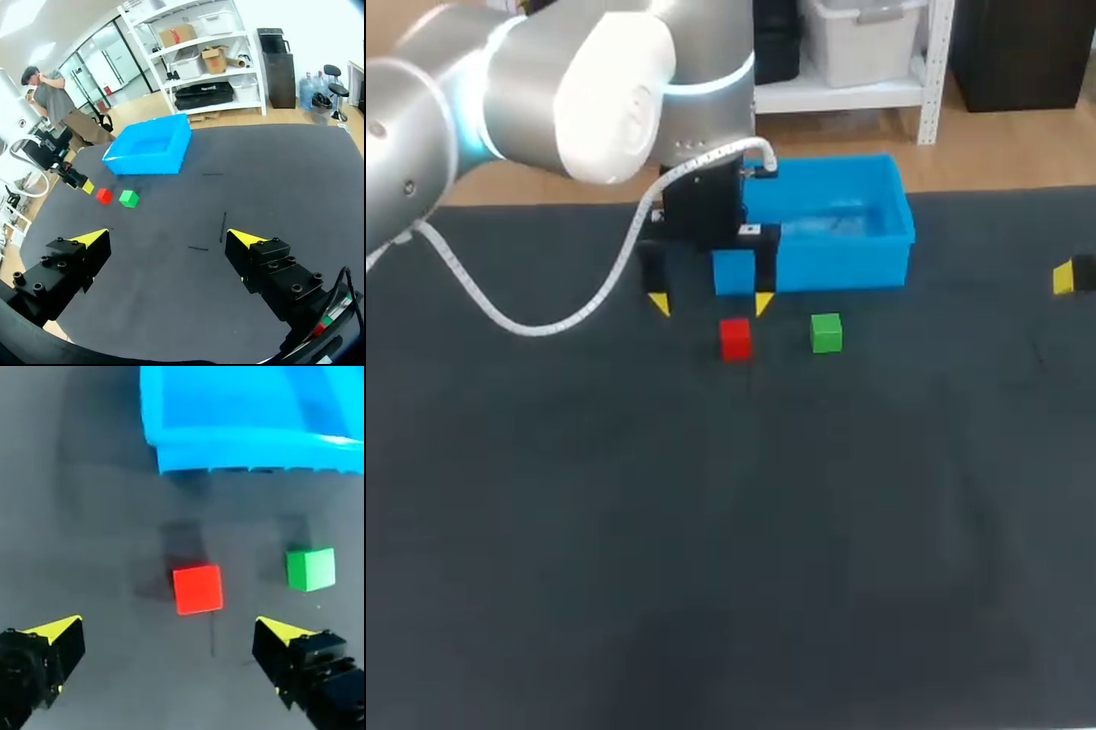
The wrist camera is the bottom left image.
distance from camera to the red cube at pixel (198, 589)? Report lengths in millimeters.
About 146 mm.
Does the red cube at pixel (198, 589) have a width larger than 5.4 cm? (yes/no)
No.
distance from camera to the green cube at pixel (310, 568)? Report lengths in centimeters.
About 14.7 cm.
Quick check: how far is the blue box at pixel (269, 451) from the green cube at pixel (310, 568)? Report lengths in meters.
About 0.087 m.
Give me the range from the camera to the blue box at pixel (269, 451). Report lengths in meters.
About 0.136 m.
